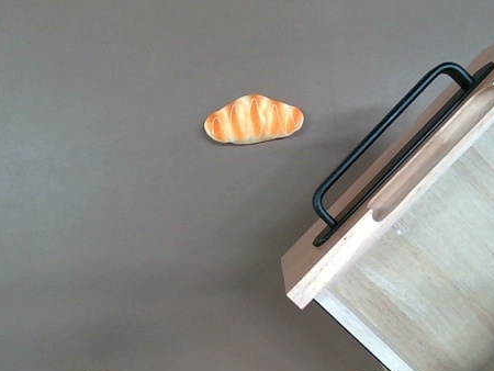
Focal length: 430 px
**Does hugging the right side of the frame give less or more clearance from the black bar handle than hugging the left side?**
less

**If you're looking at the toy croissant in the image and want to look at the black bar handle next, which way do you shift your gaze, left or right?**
right

